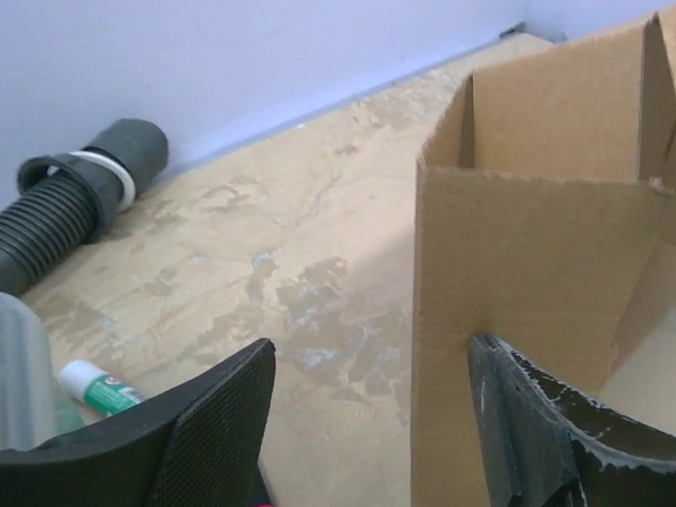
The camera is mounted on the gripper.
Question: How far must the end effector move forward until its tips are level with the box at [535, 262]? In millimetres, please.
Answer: 10mm

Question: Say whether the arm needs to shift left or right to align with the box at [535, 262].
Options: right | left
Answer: right

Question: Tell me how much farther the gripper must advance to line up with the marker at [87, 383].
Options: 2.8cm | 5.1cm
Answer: 5.1cm

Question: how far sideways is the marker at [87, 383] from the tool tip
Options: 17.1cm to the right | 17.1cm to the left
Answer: 17.1cm to the left

